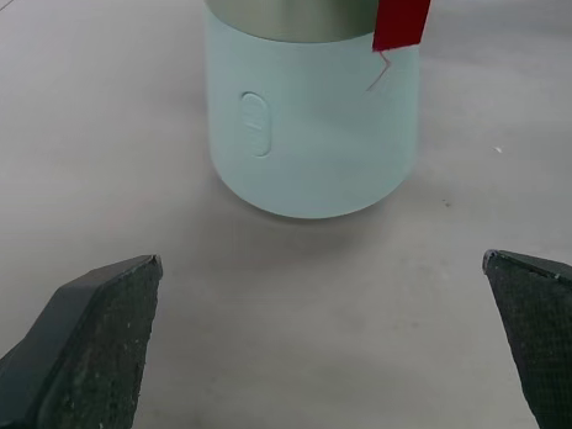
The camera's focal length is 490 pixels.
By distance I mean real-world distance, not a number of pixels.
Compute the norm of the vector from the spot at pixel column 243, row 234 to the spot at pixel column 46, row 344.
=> 4.9 in.
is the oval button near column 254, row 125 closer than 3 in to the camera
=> No.
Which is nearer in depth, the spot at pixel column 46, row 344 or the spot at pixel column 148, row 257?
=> The spot at pixel column 46, row 344.
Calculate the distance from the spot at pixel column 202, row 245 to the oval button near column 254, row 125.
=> 2.0 in.
